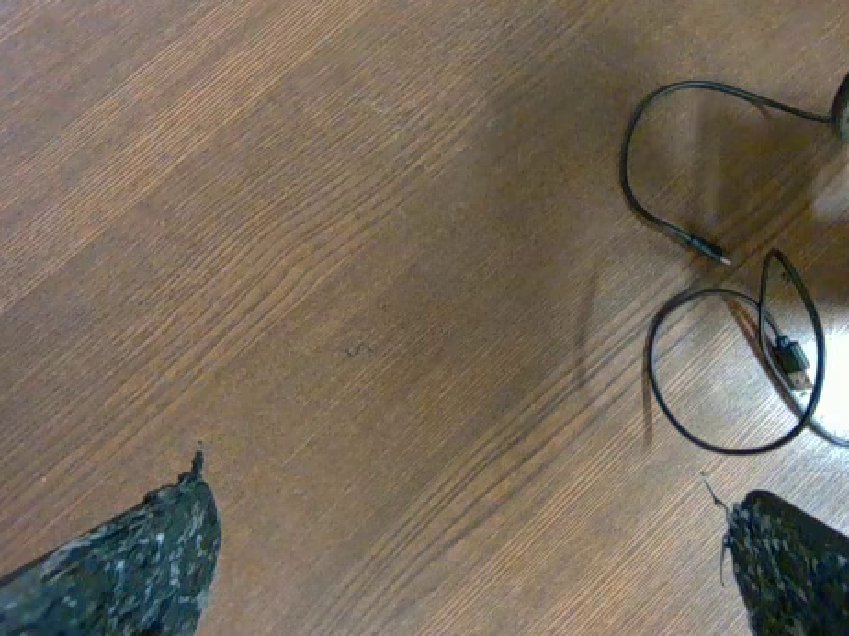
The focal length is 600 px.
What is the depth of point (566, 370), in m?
0.35
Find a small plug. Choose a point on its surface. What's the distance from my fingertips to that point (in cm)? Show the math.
Where the fingertips would meet: pixel (482, 517), depth ≈ 9.5 cm
Small plug: pixel (787, 350), depth ≈ 35.2 cm
Forward = object depth - fingertip depth = 35.2 - 9.5 = 25.7 cm
Right of the fingertips ≈ 17.8 cm
Down from the fingertips ≈ -0.8 cm
Straight-line distance = √(forward² + right² + down²) = √(25.7² + 17.8² + (-0.8)²) = 31.3 cm
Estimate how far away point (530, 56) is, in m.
0.37
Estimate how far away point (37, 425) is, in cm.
32.3
